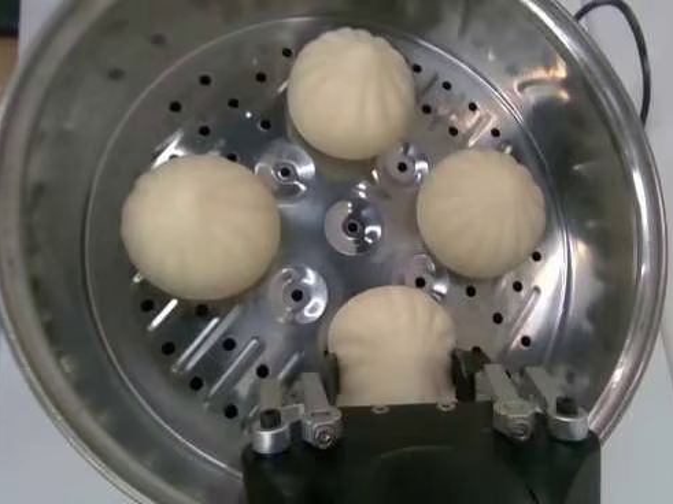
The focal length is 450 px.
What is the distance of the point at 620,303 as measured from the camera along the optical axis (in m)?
0.222

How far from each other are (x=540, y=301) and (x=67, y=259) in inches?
9.87

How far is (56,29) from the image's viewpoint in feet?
0.652

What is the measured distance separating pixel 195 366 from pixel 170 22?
0.181 meters

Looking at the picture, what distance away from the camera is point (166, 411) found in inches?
8.92

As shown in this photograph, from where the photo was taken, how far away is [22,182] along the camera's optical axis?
19.2cm

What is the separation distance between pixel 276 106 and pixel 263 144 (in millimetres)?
26

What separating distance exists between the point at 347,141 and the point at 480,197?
0.077m

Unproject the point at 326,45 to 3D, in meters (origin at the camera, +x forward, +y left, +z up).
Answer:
(0.244, 0.005, 0.110)

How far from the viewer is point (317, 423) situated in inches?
5.66

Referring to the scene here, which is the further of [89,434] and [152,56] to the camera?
[152,56]

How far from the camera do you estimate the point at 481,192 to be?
23.0 centimetres

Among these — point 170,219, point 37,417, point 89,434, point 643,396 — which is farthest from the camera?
point 643,396

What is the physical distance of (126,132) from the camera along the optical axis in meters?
0.257

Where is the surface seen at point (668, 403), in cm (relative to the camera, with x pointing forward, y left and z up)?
(42.3, -33.5, -15.3)

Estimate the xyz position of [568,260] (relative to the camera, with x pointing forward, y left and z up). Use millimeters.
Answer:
(261, -140, -5)

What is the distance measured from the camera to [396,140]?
26.0cm

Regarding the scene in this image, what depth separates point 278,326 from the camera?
254 millimetres

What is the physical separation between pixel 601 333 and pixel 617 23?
0.417 meters

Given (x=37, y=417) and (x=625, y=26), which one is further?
(x=625, y=26)

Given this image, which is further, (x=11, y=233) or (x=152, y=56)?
(x=152, y=56)

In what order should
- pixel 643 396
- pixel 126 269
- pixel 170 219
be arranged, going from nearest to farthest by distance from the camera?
1. pixel 170 219
2. pixel 126 269
3. pixel 643 396

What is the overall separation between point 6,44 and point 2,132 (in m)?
1.300
